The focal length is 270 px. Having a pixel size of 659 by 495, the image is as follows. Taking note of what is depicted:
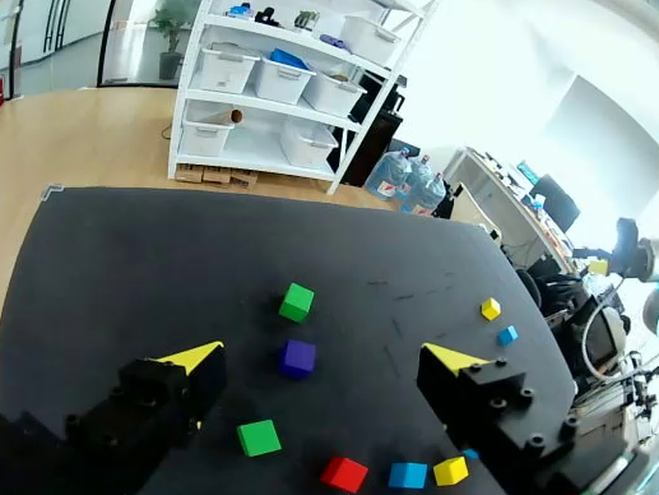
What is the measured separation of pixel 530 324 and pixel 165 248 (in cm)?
85.5

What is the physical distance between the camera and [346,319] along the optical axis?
346 millimetres

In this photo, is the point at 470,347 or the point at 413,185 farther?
the point at 413,185

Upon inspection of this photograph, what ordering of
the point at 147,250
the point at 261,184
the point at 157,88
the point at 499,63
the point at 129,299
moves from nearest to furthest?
1. the point at 129,299
2. the point at 147,250
3. the point at 261,184
4. the point at 499,63
5. the point at 157,88

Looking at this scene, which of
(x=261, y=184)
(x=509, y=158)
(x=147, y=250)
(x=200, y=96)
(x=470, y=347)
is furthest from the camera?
(x=509, y=158)

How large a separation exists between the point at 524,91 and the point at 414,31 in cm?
221.3

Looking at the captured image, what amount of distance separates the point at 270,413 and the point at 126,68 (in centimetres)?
355.9

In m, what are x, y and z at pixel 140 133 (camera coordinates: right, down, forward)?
(-1.443, -0.885, 1.550)

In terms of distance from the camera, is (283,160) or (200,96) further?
(283,160)

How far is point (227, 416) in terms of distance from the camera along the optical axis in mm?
205

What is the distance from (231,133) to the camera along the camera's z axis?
1672 mm

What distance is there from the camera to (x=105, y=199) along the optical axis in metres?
0.289

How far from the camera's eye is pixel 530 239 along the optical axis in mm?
2481

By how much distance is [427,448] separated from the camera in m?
0.253

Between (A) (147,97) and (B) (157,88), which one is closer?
(A) (147,97)

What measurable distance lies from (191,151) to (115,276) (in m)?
1.386

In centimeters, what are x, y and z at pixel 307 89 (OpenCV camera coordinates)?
(-12.9, -98.6, 147.0)

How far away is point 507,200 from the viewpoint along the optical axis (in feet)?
8.965

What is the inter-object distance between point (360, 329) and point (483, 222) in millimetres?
1332

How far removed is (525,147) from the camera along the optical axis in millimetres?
2633

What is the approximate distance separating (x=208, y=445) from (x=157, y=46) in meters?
3.411

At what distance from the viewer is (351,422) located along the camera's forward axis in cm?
25.0

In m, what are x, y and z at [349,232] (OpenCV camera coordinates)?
(0.036, -0.026, 0.478)
